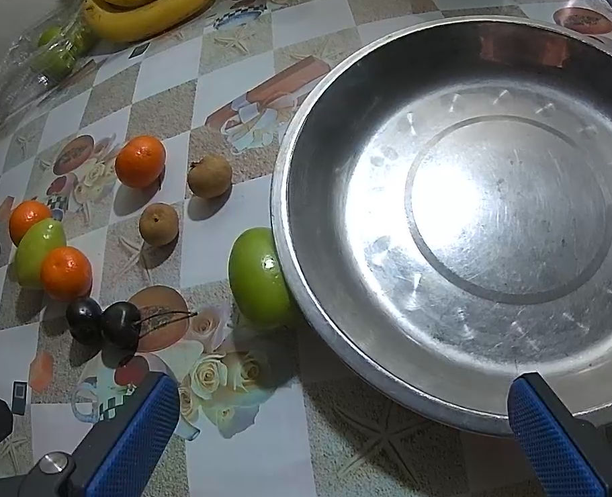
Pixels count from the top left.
What distance is pixel 113,9 from the camera at? In inches, please. Digits only.
14.6
What distance is pixel 437,471 from the camera at? In inches, please. Digits only.
5.9
What distance is pixel 410,133 from the camera at? In inches, please. Digits only.
8.9
What distance is pixel 549,52 from the camera at? In inches, please. Digits only.
7.9
